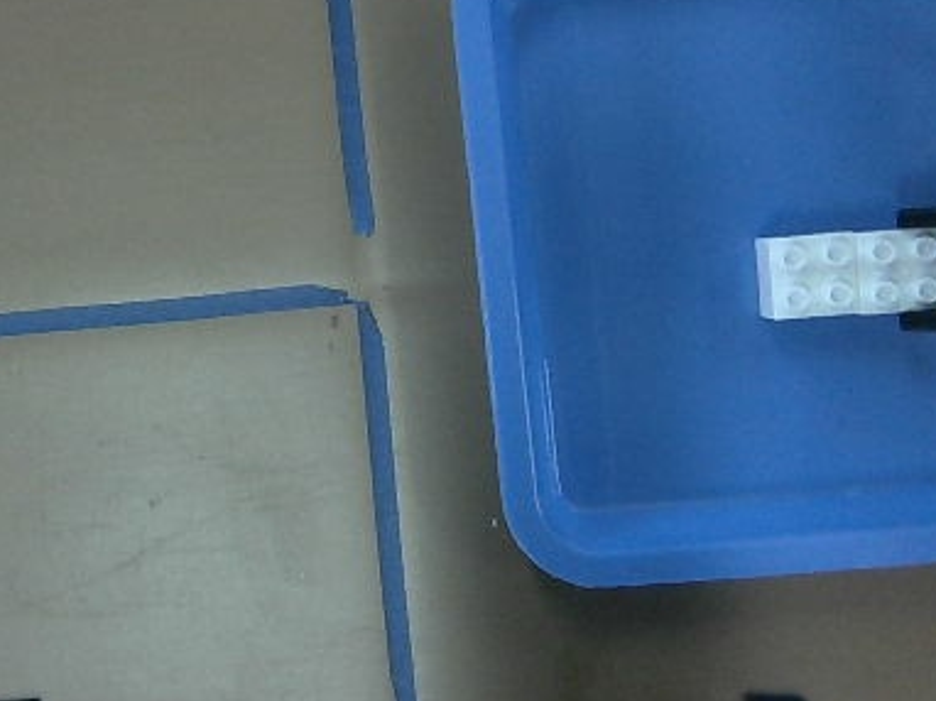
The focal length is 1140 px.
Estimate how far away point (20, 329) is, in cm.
49.2
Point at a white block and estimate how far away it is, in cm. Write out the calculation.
Location: (834, 273)
Endpoints: (848, 233), (853, 312)
Apparent span = sqrt((853 - 848)**2 + (312 - 233)**2) = 79 px
Actual span ~ 3.0 cm
Depth = focal length * actual span / apparent span = 1140 * 3.0 / 79 = 43.3 cm
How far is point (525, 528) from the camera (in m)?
0.440
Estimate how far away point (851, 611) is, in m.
0.459
